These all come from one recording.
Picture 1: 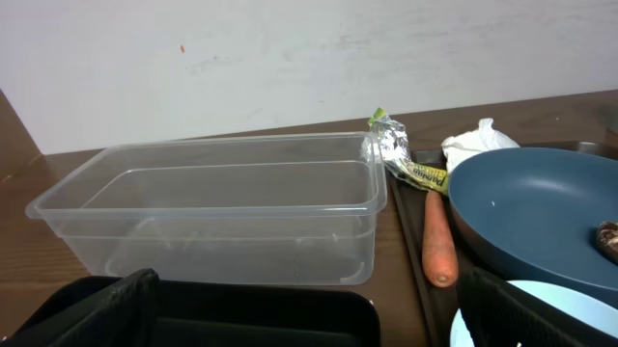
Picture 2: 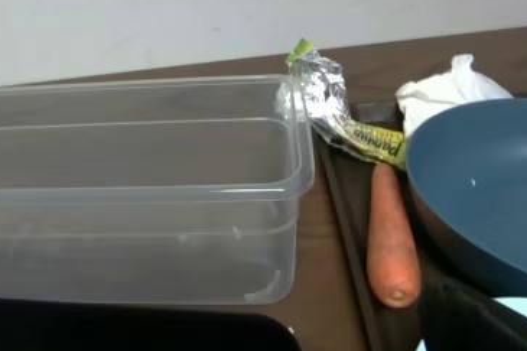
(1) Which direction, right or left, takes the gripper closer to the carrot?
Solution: right
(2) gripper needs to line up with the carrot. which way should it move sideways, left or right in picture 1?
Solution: right
